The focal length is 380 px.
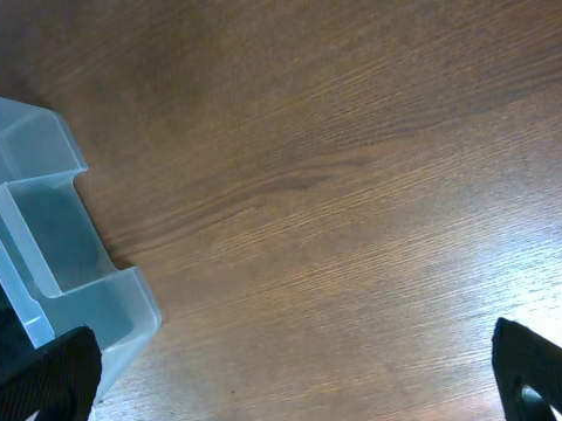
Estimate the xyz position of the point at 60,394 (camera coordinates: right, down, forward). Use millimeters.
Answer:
(-44, 37, 75)

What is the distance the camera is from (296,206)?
0.328m

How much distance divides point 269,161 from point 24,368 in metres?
0.268

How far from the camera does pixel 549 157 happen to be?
0.931ft

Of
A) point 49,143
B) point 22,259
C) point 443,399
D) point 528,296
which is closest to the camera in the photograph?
point 22,259

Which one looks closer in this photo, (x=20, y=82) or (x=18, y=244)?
(x=18, y=244)

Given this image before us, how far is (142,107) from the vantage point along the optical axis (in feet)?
1.120

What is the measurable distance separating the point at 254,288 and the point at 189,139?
14.7 cm

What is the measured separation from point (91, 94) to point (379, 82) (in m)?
0.259

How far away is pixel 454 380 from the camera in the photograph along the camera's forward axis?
32.6 cm

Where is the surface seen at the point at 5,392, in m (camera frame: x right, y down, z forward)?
(-0.047, 0.031, 0.064)

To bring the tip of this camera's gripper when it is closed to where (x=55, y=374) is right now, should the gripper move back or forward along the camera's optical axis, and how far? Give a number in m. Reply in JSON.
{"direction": "back", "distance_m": 0.021}

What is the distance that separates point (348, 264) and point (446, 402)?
149 millimetres

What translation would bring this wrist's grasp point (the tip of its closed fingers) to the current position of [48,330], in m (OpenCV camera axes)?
(-0.150, 0.043, 0.150)

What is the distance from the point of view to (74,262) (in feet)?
1.076

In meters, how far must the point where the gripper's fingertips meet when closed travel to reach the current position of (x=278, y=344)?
0.273

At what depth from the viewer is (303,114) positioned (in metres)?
0.314

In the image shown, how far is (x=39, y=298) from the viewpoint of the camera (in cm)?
24.7

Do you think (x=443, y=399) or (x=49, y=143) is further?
(x=49, y=143)

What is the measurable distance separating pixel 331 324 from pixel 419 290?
0.268 ft

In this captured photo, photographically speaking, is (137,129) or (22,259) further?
(137,129)

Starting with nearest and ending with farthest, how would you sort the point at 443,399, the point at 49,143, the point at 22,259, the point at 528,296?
the point at 22,259 → the point at 528,296 → the point at 443,399 → the point at 49,143

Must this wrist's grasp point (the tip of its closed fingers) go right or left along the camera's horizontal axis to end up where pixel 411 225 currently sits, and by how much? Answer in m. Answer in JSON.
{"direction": "right", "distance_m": 0.108}

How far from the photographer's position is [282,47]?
30.9cm

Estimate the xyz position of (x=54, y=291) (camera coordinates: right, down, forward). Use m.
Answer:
(-0.156, 0.056, 0.260)

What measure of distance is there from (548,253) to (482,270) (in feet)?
0.162

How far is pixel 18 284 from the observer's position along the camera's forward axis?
239 mm
